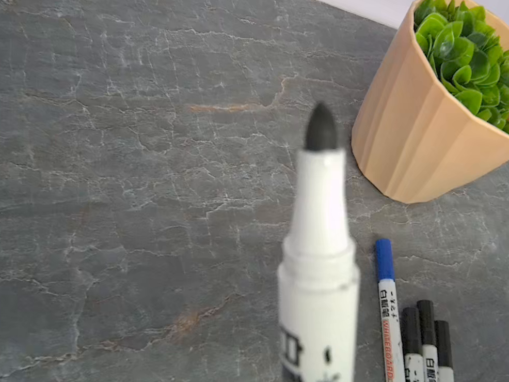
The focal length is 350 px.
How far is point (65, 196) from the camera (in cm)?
23.4
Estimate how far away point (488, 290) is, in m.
0.337
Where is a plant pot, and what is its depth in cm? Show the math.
Location: (427, 146)
Edge pixels: (398, 28), (483, 173)
Apparent size = √((483 − 398)² + (173 − 28)²) = 168 px
True size ≈ 12.0 cm
Depth = focal length × true size ÷ apparent size = 350 × 12.0 ÷ 168 = 25.0 cm
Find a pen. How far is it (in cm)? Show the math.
Location: (317, 271)
Edge pixels: (279, 319), (356, 319)
Apparent size = 356 − 279 = 77 px
True size ≈ 1.3 cm
Depth = focal length × true size ÷ apparent size = 350 × 1.3 ÷ 77 = 5.9 cm
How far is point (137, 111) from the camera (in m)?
0.278
